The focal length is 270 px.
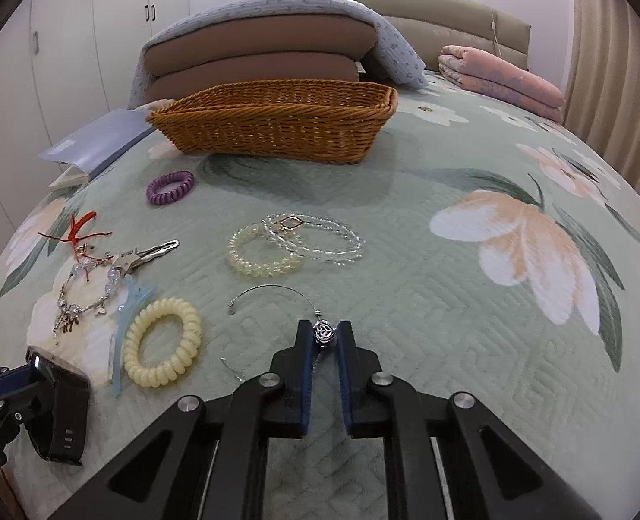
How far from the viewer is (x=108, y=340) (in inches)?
4.83

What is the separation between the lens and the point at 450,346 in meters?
0.12

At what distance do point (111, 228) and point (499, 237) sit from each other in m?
0.35

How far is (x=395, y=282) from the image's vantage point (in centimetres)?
15.1

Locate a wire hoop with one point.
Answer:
[273, 291]

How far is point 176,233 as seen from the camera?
0.18 meters

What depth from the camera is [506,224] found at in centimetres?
18.9

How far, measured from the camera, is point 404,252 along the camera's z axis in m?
0.17

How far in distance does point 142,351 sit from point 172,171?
0.22 metres

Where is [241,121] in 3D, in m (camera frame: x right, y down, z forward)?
(-0.075, -0.131, 0.218)

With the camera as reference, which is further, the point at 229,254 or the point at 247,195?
the point at 247,195

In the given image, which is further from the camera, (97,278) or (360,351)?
(97,278)

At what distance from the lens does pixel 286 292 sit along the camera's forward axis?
0.15 meters

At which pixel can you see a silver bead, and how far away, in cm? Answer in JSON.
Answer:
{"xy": [323, 332], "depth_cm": 12.4}

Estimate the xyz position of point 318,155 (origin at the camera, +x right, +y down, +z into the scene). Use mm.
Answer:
(-2, -101, 241)

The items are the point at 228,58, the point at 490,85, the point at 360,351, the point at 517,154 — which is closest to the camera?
the point at 360,351

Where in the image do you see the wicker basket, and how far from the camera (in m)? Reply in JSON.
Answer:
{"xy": [278, 124], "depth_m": 0.215}

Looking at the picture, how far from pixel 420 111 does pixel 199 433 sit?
0.55m

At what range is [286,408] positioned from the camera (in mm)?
69

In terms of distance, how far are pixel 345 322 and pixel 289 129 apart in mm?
180
